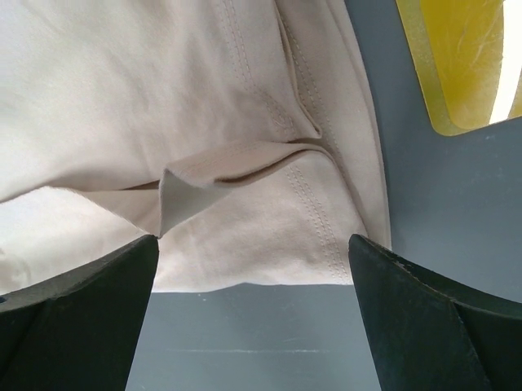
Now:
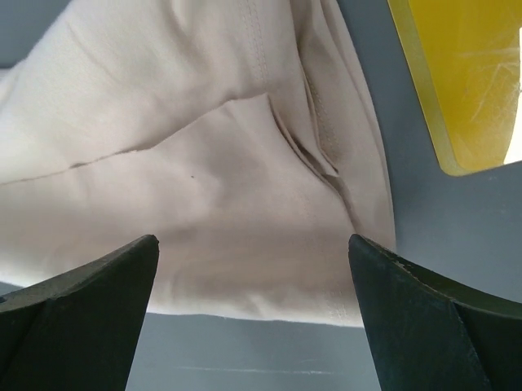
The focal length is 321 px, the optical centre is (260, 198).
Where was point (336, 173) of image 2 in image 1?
[317, 136]
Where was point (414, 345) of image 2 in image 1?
on the gripper
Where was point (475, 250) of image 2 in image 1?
[468, 218]
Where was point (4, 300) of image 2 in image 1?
on the gripper
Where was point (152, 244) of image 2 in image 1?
on the gripper
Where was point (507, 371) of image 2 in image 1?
on the gripper
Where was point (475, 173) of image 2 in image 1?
[470, 132]
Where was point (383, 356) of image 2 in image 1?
on the gripper
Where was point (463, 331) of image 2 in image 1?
on the gripper
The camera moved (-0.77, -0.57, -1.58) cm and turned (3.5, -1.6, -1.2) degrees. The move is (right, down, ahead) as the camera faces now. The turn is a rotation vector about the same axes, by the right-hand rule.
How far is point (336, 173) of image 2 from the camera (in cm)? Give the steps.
Same point in image 1: (317, 136)
Lens distortion: small
Without the rotation = (317, 136) rotated by (-3.5, 1.6, 1.2) degrees = (327, 157)
Disparity in y = 157 - 173 = -16 px
Pixels from centre = 157 - 198 = -41 px
Depth = (focal length × move down - pixels from centre × move ahead) / disparity = (321 × (-0.57) - (-41) × (-1.58)) / (-16) = (-182.97 - 64.78) / (-16) = -247.75 / (-16) = 15.5 cm
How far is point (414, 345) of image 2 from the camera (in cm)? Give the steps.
Same point in image 1: it moves with the camera, so can't triangulate
Estimated depth ≈ 8.9 cm
